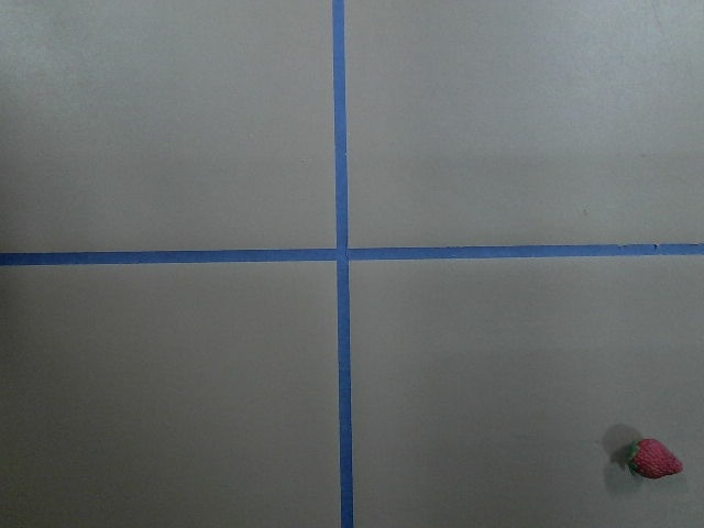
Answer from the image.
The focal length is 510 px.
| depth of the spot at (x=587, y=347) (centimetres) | 42.6 |
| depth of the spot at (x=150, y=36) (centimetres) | 42.6 |
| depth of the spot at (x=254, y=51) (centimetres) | 42.9 |
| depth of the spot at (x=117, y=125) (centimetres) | 42.1 |
